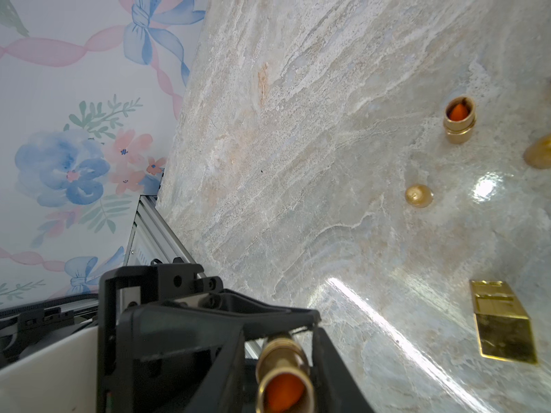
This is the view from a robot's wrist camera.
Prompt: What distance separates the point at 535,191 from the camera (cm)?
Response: Depth: 16cm.

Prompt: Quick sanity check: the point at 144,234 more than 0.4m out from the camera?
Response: yep

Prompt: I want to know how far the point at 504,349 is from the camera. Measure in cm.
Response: 12cm.

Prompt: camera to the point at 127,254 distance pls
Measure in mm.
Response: I'd say 610mm.

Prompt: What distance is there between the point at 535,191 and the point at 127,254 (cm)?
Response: It's about 74cm.

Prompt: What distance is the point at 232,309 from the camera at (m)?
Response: Approximately 0.14m.

